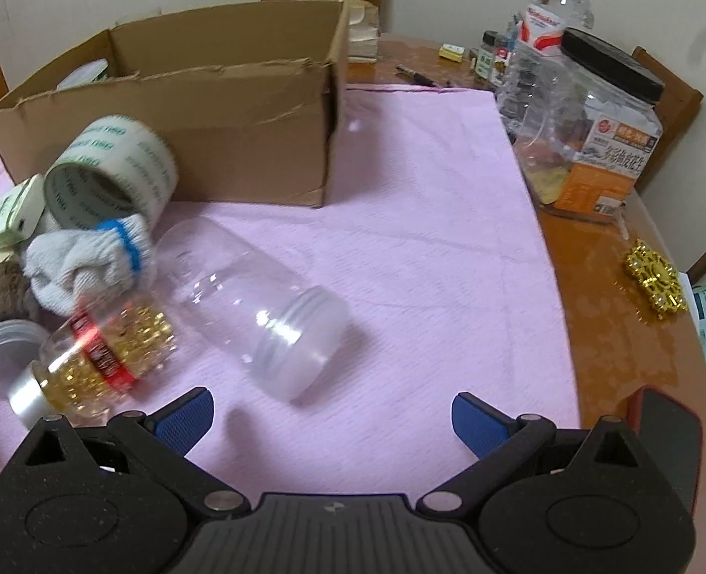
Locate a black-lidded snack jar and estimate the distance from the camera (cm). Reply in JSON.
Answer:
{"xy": [600, 130], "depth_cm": 20.3}

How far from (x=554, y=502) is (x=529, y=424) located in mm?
36

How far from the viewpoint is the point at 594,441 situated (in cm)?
6.9

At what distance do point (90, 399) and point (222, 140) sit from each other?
0.160m

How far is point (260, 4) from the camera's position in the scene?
290 mm

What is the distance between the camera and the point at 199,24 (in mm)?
301

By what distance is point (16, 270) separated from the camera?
15.8 cm

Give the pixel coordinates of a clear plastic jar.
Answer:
(257, 304)

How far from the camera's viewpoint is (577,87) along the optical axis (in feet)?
0.671

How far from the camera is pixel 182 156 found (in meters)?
0.208

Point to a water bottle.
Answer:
[540, 50]

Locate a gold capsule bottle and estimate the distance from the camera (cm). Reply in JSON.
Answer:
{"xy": [103, 349], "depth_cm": 13.0}

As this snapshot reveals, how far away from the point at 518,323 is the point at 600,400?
0.237ft

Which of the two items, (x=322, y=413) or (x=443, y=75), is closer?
(x=322, y=413)

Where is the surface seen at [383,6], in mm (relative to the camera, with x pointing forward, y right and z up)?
(928, 108, 894)

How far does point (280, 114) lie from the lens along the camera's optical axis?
18.7 cm

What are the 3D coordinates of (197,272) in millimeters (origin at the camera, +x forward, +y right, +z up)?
(202, -90, 9)

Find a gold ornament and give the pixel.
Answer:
(654, 284)

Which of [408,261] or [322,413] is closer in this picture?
[322,413]

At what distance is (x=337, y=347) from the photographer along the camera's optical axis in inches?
7.27

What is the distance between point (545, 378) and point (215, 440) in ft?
0.573

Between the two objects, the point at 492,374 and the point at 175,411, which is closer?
the point at 175,411
